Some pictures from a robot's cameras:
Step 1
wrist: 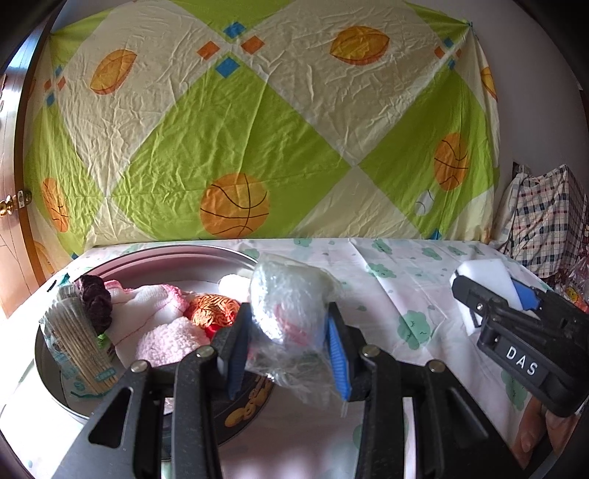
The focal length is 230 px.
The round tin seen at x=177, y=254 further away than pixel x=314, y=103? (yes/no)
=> No.
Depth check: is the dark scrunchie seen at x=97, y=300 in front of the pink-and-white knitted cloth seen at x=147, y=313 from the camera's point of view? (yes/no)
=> Yes.
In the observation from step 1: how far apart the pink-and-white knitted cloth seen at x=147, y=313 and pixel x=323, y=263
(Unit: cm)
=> It comes to 29.3 cm.
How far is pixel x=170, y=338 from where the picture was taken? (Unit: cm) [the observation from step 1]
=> Approximately 14.9 cm.
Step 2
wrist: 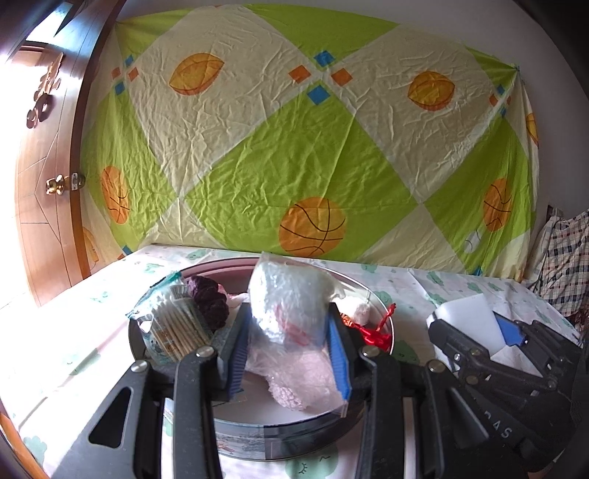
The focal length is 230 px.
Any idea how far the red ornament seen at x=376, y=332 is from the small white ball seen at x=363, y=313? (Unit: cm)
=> I get 6.1 cm.
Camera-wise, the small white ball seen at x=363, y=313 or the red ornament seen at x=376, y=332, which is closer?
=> Pretty sure it's the red ornament.
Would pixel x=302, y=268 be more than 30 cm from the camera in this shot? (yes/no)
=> No.
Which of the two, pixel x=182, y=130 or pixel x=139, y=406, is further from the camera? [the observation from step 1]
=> Pixel x=182, y=130 is the farther one.
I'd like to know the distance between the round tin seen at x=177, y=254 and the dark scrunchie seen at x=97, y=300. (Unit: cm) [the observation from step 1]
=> Estimated: 15.5 cm.
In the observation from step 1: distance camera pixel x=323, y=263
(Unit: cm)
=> It's 39.5 cm away.
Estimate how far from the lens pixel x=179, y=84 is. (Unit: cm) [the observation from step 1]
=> Depth: 31.4 cm.
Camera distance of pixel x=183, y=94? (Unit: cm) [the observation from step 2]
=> Pixel x=183, y=94 sits about 39.1 cm away.
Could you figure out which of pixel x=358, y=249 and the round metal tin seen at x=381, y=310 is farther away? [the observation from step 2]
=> I think pixel x=358, y=249.
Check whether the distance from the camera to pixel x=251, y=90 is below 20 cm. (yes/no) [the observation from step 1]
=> No.
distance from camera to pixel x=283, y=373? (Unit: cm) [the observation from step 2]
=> 10.6 cm.
